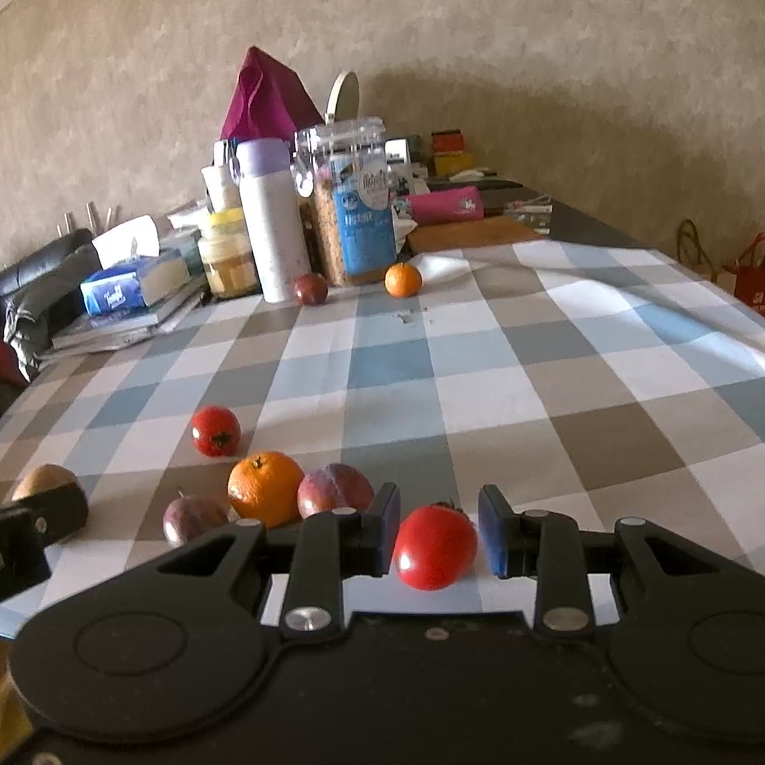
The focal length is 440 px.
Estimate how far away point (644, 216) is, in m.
1.59
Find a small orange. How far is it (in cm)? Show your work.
Pixel: (403, 280)
Endpoints: (385, 280), (422, 280)
Size in pixels = 422 - 385 = 37 px
Physical size ≈ 3.8 cm
Distance from the camera = focal length · physical size / size in pixels = 440 · 3.8 / 37 = 45.2 cm
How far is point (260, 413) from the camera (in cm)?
29.7
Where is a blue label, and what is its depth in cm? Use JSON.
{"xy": [361, 189], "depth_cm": 43.5}
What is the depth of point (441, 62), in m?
1.24
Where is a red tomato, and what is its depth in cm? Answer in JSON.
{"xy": [436, 543], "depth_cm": 16.5}
